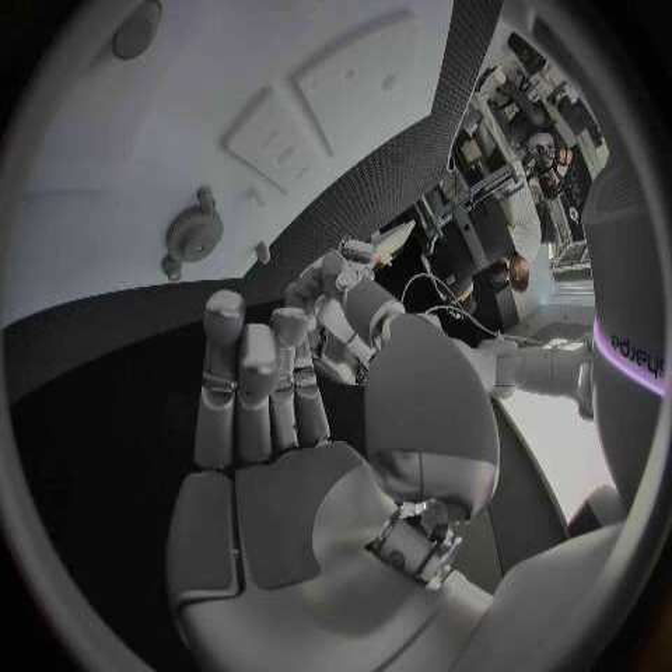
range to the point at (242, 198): 17.0 centimetres
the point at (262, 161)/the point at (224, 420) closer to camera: the point at (224, 420)
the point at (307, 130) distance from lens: 13.8 centimetres
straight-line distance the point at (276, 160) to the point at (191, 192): 8.3 centimetres
